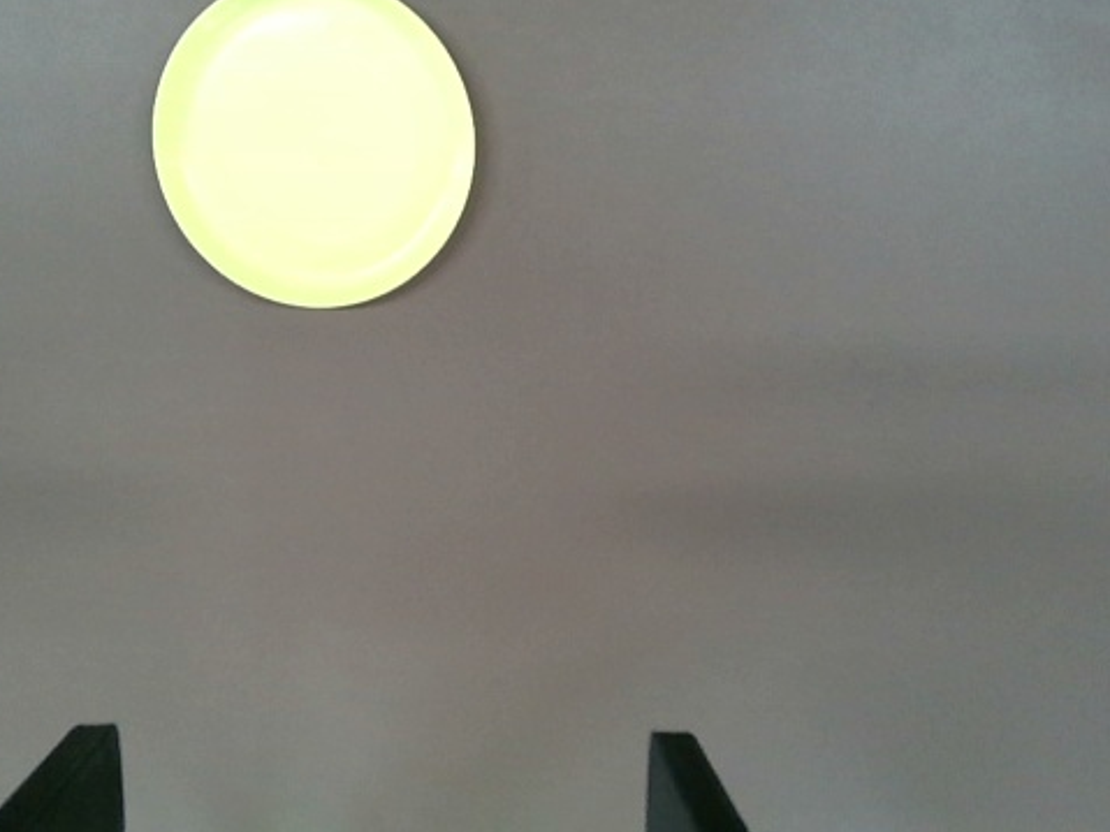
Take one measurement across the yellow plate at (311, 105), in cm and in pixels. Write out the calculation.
True size ≈ 18.6 cm
Edge pixels: (154, 140), (473, 140)
Size in the image = 473 - 154 = 319 px
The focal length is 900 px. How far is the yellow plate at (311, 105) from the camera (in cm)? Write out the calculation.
Distance from the camera = focal length * true size / size in the image = 900 * 18.6 / 319 = 52.5 cm
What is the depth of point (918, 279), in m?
0.548
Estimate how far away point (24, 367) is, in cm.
57.5
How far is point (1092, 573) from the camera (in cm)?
60.5
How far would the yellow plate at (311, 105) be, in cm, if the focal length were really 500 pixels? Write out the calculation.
Distance from the camera = focal length * true size / size in the image = 500 * 18.6 / 319 = 29.2 cm
